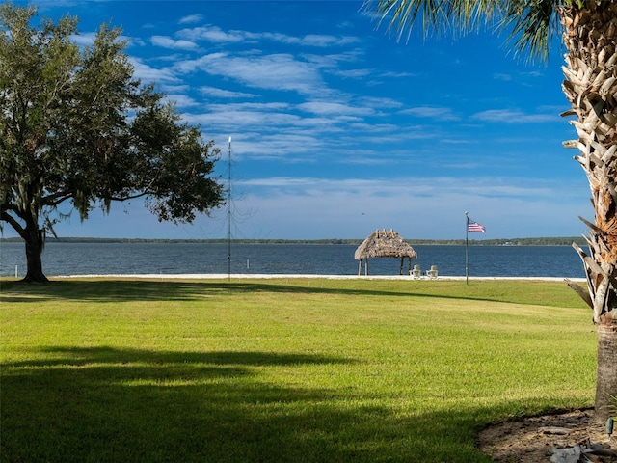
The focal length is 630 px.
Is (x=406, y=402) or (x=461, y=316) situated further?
(x=461, y=316)

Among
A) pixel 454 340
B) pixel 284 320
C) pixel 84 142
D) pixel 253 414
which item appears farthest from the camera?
pixel 84 142

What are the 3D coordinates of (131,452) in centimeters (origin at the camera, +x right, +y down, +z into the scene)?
(-144, 180, 509)

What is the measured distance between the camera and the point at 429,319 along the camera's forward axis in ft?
52.9

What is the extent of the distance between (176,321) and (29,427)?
8.30 meters

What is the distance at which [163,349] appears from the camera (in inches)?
396

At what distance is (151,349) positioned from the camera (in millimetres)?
10023

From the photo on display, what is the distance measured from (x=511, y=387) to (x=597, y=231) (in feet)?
10.6

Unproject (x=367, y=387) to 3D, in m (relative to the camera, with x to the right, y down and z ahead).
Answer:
(0.72, 1.88, 7.56)

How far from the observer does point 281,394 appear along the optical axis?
23.2ft

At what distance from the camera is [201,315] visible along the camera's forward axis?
50.4 feet

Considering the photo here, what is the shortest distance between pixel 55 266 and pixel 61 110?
60.9 meters

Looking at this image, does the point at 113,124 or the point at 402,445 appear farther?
the point at 113,124

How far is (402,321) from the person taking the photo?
1535 cm

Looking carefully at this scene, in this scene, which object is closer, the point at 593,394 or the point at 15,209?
the point at 593,394

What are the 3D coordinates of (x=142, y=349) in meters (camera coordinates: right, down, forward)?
(-2.66, 1.89, 10.02)

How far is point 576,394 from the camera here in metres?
7.34

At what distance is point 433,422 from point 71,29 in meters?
25.6

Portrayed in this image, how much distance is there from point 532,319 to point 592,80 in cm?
1272

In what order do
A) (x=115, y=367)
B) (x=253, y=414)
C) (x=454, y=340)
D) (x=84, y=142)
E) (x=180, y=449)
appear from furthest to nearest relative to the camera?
1. (x=84, y=142)
2. (x=454, y=340)
3. (x=115, y=367)
4. (x=253, y=414)
5. (x=180, y=449)

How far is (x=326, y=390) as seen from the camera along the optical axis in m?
7.36

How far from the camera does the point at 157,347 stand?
33.6ft

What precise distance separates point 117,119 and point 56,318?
1430 cm
